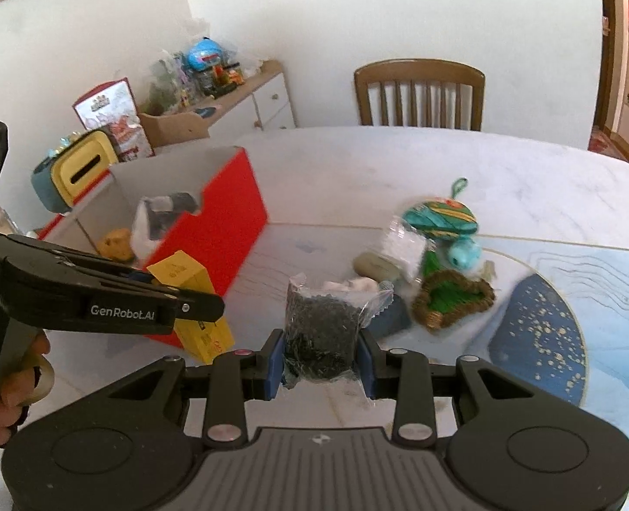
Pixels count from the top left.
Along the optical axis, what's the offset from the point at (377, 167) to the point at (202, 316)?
about -28.9 centimetres
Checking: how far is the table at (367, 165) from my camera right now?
about 48.4 centimetres
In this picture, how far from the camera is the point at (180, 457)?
about 4.6 centimetres
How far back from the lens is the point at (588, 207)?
about 33.3 centimetres
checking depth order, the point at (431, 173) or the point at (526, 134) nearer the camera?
the point at (431, 173)
